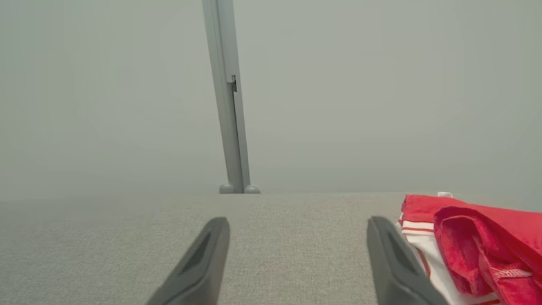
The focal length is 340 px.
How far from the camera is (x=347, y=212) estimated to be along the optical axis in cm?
45.4

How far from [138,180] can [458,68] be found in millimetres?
777

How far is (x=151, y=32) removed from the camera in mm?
754

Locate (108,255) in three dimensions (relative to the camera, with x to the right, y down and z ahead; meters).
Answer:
(-0.184, 0.117, 0.385)

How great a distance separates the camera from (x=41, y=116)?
0.85 metres

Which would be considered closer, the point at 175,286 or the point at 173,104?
the point at 175,286

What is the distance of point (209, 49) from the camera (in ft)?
2.48

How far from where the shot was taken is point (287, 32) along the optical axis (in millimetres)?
708

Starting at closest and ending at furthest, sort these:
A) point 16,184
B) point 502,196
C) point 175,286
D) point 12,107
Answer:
point 175,286 < point 502,196 < point 12,107 < point 16,184

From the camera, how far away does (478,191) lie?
30.14 inches

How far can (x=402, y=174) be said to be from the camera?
782 millimetres

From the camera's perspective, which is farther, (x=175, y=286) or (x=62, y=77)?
(x=62, y=77)

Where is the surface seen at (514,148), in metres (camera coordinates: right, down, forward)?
(0.537, -0.011, 0.727)

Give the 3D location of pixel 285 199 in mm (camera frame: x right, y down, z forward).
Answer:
(21, 70, 505)

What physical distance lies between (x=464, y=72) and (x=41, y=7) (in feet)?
2.88

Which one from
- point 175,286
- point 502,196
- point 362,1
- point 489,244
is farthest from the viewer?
point 502,196

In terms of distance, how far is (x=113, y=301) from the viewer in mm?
313

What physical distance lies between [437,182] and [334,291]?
573 millimetres

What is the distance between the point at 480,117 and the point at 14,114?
1065 mm

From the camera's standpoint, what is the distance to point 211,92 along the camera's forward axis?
78.7 centimetres

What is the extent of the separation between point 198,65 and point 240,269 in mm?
536

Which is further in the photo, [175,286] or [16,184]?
[16,184]

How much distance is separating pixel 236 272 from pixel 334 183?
20.03 inches
